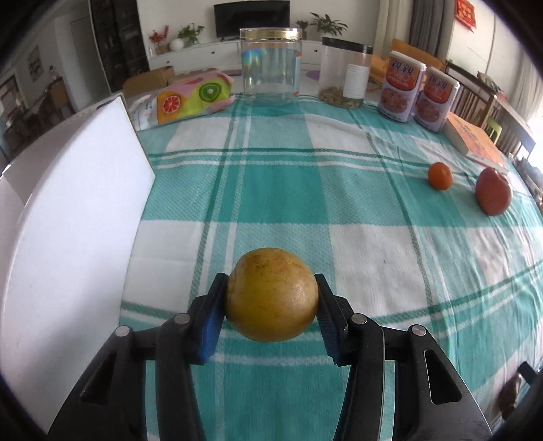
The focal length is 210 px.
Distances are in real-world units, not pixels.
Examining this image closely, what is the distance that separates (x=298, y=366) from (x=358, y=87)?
362mm

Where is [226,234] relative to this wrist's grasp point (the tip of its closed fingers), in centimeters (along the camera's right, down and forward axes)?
(-3.2, -2.7, 2.8)

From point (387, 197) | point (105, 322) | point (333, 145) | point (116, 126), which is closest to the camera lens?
point (105, 322)

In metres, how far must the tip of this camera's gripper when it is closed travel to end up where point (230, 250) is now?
0.038

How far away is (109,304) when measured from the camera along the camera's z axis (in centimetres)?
11.0

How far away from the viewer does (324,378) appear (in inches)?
3.93

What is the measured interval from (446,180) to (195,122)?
33.2 centimetres

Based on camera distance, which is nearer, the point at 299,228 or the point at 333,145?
the point at 299,228

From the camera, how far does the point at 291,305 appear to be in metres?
0.086

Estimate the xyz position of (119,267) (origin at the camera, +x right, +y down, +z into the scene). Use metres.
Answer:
(-0.115, 0.033, 0.130)

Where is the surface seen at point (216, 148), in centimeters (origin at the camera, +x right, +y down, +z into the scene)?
(-6.0, -8.6, 22.1)

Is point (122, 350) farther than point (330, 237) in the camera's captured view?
No

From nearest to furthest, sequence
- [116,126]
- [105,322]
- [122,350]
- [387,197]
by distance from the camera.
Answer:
[122,350] < [105,322] < [116,126] < [387,197]

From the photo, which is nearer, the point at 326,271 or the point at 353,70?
the point at 326,271

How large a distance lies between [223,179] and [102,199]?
0.365 ft

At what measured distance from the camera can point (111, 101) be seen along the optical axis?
10.8cm

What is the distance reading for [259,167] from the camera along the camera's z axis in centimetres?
20.1

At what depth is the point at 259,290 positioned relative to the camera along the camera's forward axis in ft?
0.286

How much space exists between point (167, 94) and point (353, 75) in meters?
0.286

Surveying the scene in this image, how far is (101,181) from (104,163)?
1.4cm

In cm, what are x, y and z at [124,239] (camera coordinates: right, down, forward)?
(-11.7, 1.2, 14.1)

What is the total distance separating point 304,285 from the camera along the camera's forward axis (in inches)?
3.64

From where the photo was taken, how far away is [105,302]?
0.346ft

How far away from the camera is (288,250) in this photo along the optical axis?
0.151m

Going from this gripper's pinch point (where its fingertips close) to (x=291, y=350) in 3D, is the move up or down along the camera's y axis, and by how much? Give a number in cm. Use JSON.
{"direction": "down", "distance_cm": 4.3}

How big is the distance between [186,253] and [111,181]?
0.083 metres

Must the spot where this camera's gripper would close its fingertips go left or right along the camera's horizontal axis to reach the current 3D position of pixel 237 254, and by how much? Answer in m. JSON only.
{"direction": "left", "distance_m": 0.023}
